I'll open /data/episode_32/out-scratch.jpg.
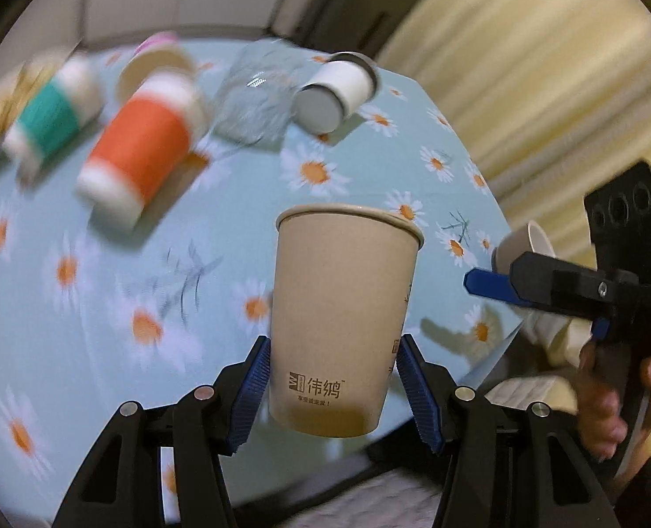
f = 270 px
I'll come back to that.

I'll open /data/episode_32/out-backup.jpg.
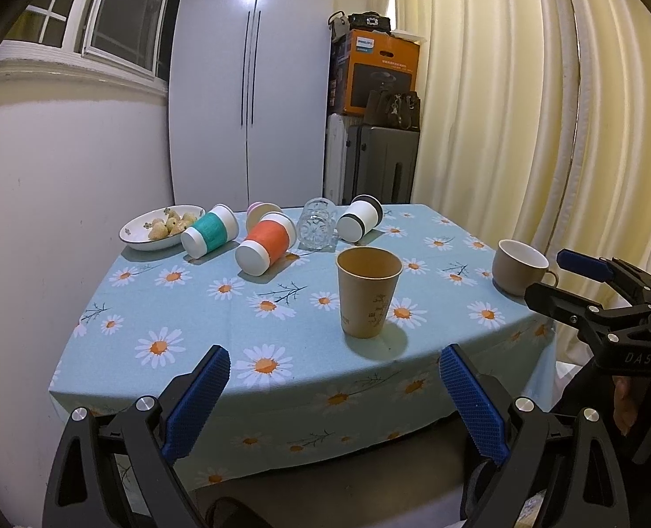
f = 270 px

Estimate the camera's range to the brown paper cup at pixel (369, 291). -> about 258 mm
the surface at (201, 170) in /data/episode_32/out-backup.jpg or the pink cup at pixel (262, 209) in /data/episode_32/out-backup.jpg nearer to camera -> the pink cup at pixel (262, 209) in /data/episode_32/out-backup.jpg
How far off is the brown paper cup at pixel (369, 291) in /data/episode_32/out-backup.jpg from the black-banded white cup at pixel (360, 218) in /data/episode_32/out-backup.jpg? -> about 263 mm
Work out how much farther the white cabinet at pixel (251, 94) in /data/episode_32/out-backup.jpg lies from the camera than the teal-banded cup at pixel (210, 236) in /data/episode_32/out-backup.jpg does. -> about 938 mm
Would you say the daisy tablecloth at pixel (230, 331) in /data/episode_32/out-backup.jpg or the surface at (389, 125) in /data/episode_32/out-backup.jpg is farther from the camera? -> the surface at (389, 125) in /data/episode_32/out-backup.jpg
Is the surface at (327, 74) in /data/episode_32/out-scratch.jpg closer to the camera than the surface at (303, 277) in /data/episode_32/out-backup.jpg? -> yes
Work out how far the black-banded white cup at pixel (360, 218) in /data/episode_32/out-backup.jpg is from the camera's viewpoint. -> about 496 mm
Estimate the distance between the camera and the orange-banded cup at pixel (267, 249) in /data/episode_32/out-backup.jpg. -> about 386 mm
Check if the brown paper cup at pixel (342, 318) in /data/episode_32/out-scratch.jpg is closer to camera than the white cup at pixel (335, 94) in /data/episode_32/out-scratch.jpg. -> yes
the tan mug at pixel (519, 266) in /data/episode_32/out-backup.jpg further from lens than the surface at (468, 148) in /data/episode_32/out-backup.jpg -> no
